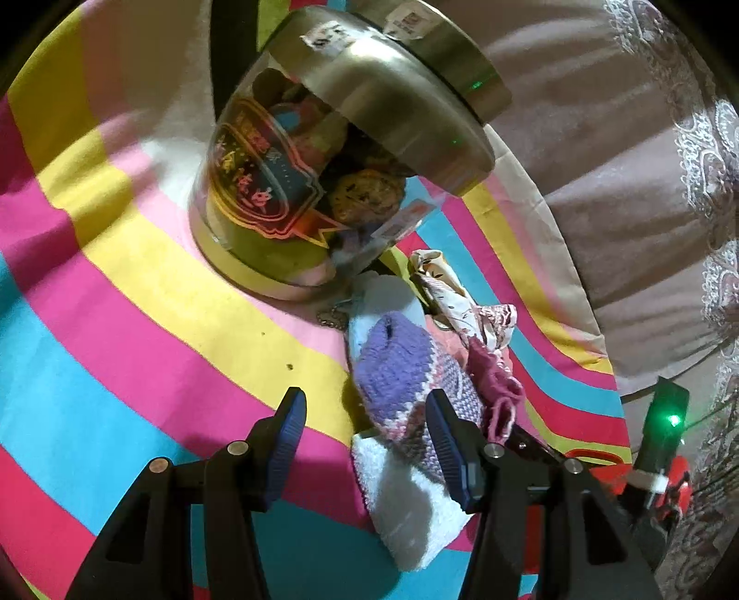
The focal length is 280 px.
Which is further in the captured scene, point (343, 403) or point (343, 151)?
point (343, 403)

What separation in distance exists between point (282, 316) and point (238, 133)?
10.9 centimetres

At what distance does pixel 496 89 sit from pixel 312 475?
211 millimetres

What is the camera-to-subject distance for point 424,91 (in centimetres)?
7.3

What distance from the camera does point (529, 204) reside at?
0.392 metres

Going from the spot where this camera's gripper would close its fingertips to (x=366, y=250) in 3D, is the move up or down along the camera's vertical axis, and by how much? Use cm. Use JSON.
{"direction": "up", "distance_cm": 6.9}

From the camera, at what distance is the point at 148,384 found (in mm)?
98

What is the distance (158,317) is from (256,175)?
84 millimetres

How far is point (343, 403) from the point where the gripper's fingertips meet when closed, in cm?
4.5

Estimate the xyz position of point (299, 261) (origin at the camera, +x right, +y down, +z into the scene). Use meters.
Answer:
(-0.034, -0.028, 0.140)

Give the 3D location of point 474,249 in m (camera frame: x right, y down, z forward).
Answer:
(0.178, -0.109, 0.435)

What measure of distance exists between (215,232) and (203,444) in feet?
0.350

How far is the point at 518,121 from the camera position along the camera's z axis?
32.1 centimetres

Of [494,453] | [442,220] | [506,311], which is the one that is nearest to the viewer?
[494,453]

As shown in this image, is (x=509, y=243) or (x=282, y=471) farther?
(x=509, y=243)

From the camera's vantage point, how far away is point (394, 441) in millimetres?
136

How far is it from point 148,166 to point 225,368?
0.137m

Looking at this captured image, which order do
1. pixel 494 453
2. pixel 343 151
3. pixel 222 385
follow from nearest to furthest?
pixel 494 453, pixel 343 151, pixel 222 385

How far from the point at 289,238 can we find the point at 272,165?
0.120 feet

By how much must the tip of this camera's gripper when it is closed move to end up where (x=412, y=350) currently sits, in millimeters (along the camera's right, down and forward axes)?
(25, -17, 17)

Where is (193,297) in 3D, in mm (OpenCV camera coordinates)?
(-93, -10, 133)

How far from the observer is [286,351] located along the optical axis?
16.0 centimetres

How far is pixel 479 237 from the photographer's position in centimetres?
43.3

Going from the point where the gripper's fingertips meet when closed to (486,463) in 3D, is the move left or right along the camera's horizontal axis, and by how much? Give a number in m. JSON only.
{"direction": "right", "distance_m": 0.035}

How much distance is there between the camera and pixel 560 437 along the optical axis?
0.446 meters

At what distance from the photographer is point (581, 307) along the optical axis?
469 millimetres

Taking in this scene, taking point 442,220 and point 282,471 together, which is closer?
point 282,471
